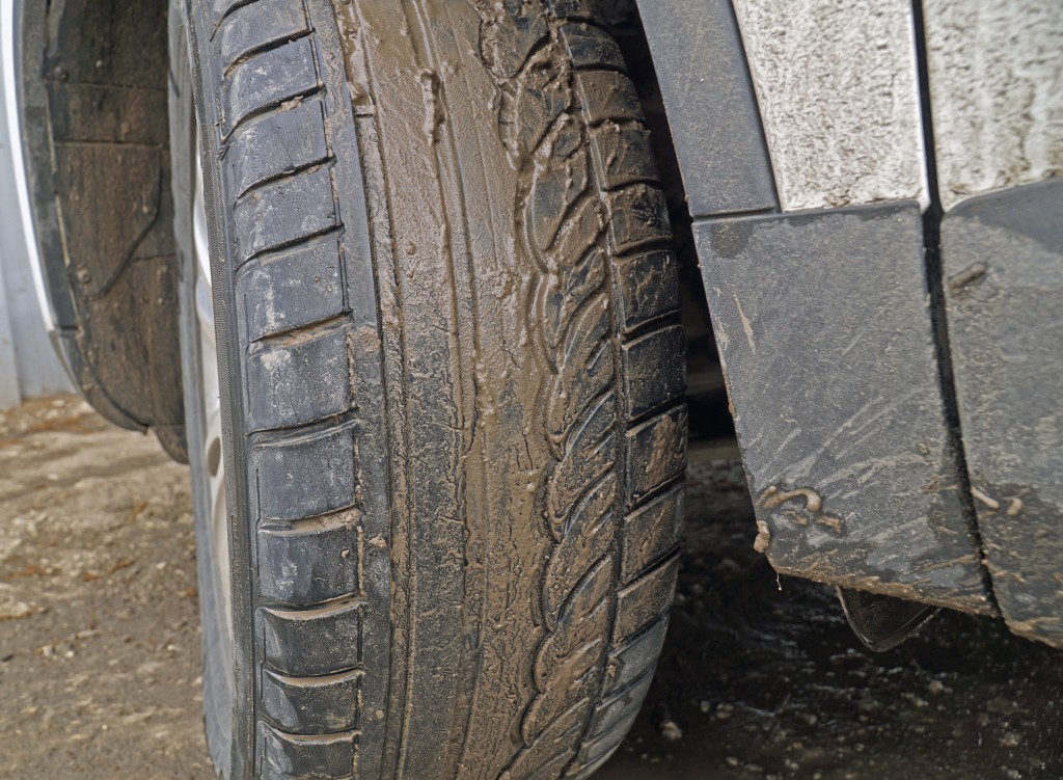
How far would I have to move to get from the point at (249, 380) to the wheel rim at (210, 407) in a straight line (centimetres)? 28cm
Is distance camera to the wheel rim smaller than 70cm? Yes or no? no
What's farther from the viewpoint: the point at (1016, 534) or the point at (479, 118)? the point at (479, 118)
Depth of the point at (429, 557) from the viewer (centimetres)? 72cm
depth of the point at (249, 380)
I need it in centimetres. 72cm
How far is the point at (429, 557) away from the point at (1016, 534) (centimetres)? 28cm
